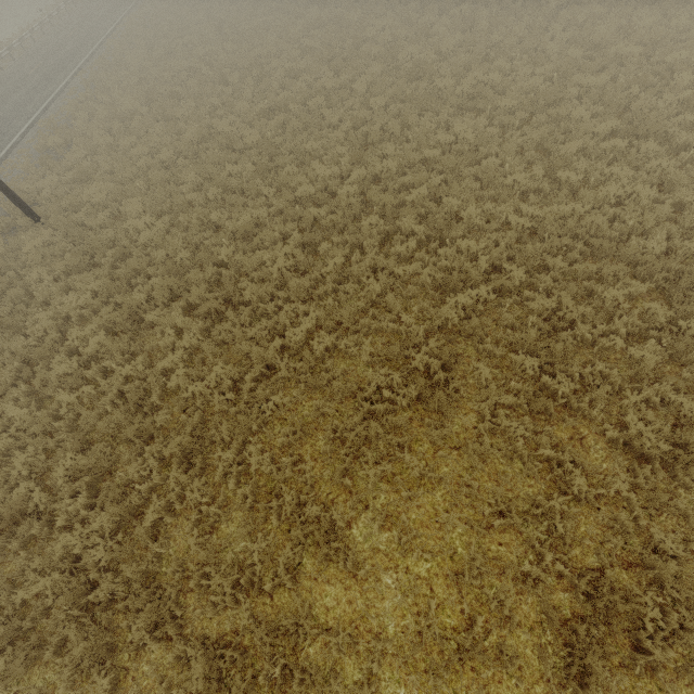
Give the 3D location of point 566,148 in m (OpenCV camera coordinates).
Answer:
(6.11, -5.54, 9.66)

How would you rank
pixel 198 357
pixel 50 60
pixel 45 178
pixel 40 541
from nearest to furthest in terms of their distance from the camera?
pixel 40 541
pixel 198 357
pixel 45 178
pixel 50 60

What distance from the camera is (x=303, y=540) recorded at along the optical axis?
18.0ft

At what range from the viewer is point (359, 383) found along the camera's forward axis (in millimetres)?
7305

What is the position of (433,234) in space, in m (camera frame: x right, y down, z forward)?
(2.21, -2.87, 8.88)

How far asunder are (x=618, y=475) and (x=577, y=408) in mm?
1176

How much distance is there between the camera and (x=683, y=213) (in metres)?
7.89

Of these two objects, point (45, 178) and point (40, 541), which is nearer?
point (40, 541)

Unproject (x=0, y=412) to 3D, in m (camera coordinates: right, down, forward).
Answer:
(-8.27, 1.57, 8.28)

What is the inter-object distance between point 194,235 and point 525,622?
11647mm

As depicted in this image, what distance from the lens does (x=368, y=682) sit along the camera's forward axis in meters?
4.77

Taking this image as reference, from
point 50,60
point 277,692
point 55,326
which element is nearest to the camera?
point 277,692

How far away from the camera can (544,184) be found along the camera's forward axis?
920 centimetres

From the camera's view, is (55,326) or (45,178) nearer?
(55,326)

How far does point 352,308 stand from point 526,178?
650cm

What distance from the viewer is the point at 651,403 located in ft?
19.9

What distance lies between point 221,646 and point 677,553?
6648mm

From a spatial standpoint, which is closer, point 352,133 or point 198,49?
point 352,133

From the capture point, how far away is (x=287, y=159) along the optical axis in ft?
37.9

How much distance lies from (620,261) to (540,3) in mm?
15616

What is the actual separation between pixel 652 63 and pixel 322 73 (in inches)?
491

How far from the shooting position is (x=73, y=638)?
5.21 metres

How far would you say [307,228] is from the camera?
995cm
